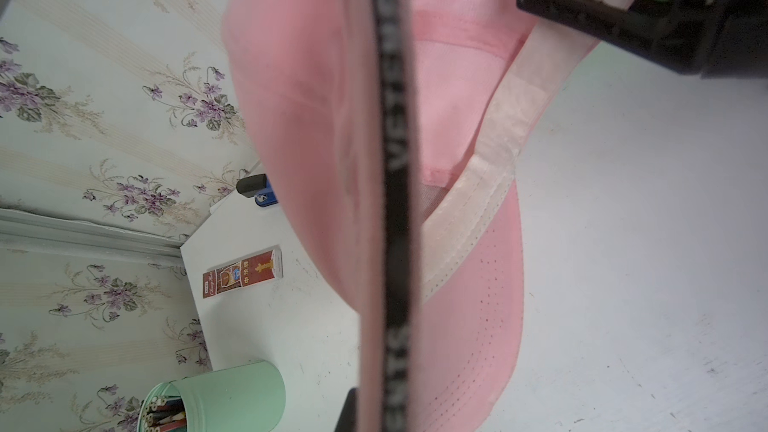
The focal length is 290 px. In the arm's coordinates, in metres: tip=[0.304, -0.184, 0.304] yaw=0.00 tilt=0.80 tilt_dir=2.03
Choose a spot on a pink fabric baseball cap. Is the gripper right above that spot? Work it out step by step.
Pink fabric baseball cap: at (497, 61)
Going straight down, the gripper lands at: (477, 334)
Offset right in the image ≈ 0.049 m
Offset up in the image ≈ 0.157 m
Image right, in the arm's axes = (cos(yaw), sin(yaw)) = (cos(0.00), sin(0.00)) = (1.000, 0.000)
Image up, in the arm's axes = (-sin(yaw), cos(yaw)) = (0.000, 1.000)
Move = offset right * image right + offset up * image up = 0.049 * (1.000, 0.000) + 0.157 * (0.000, 1.000) = (0.049, 0.157) m
Target = tip + move = (0.304, -0.184) + (0.049, 0.157) = (0.353, -0.027) m
Length of the move = sqrt(0.049^2 + 0.157^2) = 0.164 m
Lined up (within 0.02 m)? 0.164 >= 0.02, so no
